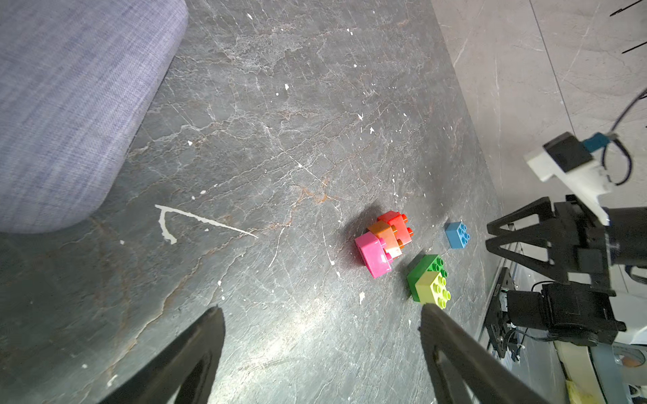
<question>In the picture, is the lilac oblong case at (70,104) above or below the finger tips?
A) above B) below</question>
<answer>A)</answer>
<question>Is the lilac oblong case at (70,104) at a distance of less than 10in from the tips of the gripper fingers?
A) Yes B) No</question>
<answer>A)</answer>
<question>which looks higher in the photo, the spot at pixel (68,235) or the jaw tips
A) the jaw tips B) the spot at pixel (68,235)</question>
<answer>B)</answer>
